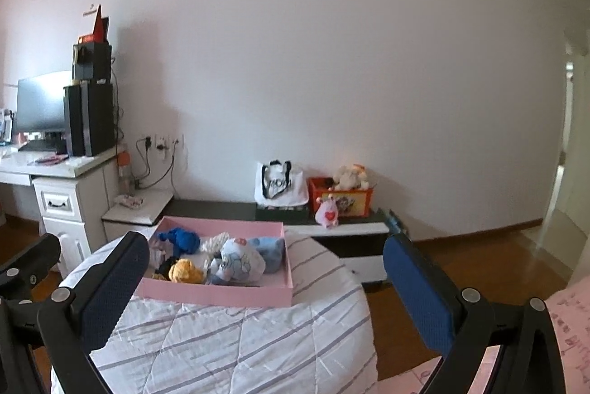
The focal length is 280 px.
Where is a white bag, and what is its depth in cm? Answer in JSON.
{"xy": [281, 185], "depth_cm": 156.2}
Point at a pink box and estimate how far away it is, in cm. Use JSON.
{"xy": [273, 291], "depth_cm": 43.4}
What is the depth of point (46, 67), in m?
1.51
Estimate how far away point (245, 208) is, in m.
1.66
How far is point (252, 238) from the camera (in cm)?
64.6
